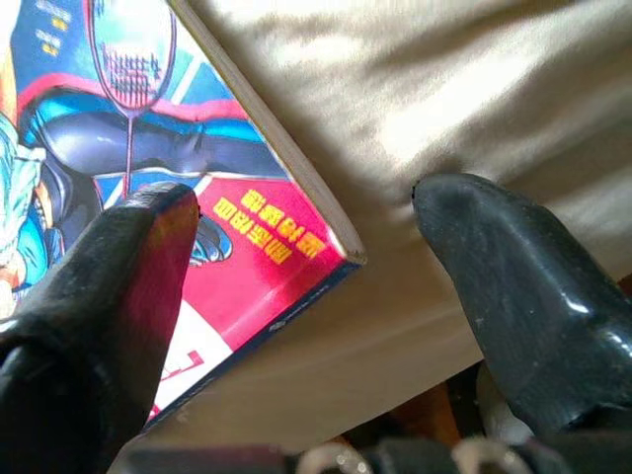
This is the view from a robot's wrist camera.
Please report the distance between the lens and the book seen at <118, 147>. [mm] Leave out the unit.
139

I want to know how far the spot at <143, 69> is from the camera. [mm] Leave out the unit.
127

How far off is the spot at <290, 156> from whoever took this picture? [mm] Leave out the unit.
110

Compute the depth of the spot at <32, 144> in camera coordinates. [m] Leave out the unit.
0.164

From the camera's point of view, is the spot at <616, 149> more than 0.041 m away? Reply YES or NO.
YES

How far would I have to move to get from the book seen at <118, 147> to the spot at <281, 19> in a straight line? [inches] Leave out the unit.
2.9

